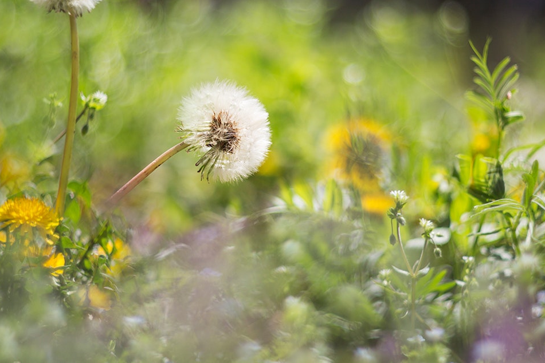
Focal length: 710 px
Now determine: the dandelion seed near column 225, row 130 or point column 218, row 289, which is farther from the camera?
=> point column 218, row 289
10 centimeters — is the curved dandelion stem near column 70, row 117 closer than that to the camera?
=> no
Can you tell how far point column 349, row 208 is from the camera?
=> ~39.3 centimeters
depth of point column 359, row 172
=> ~43.1 centimeters
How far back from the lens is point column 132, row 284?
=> ~32.8 centimeters
